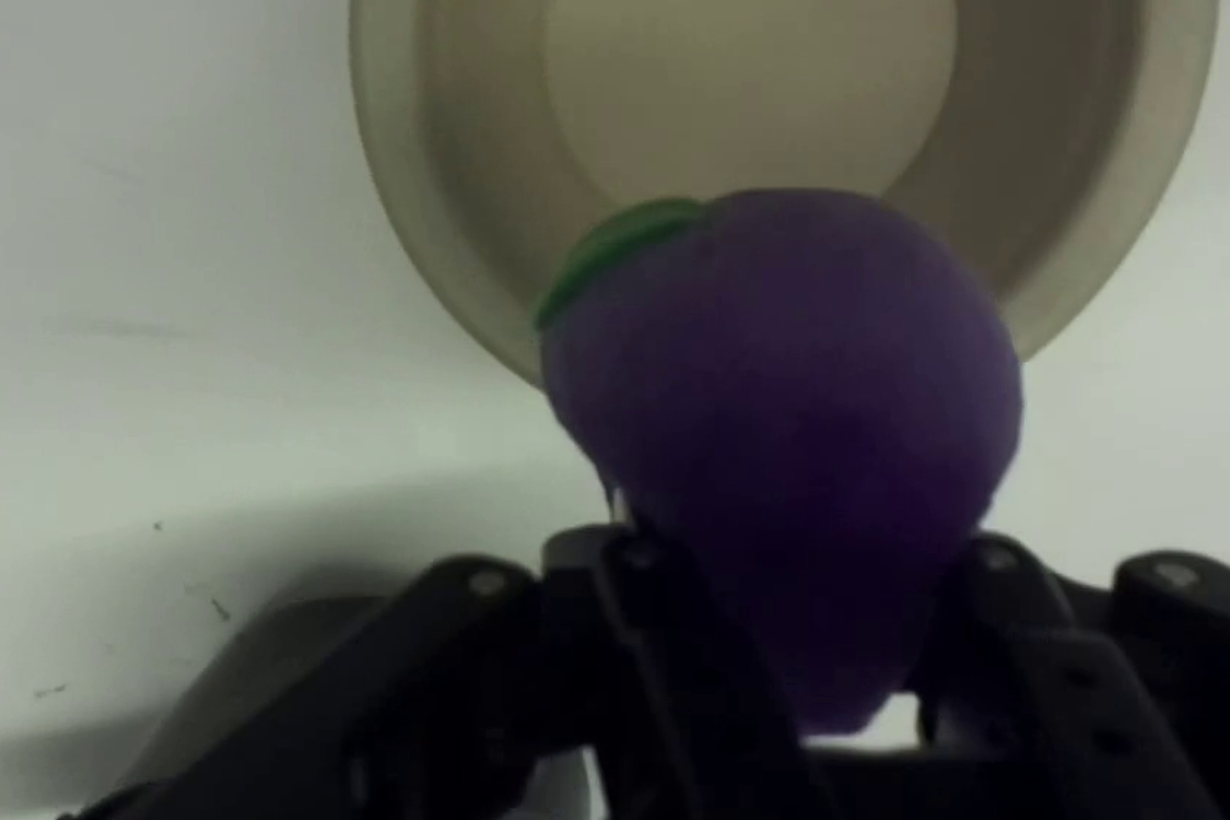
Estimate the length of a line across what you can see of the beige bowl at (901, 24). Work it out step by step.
Physical size ≈ 15.4 cm
Edges: (358, 112), (1195, 112)
Apparent size = 1195 - 358 = 837 px
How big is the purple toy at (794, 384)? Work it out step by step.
Physical size ≈ 6.2 cm
Edges: (652, 203), (942, 572)
Apparent size = √((942 - 652)² + (572 - 203)²) = 469 px
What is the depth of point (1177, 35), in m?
0.192
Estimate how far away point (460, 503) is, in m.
0.272
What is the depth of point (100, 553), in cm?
28.4
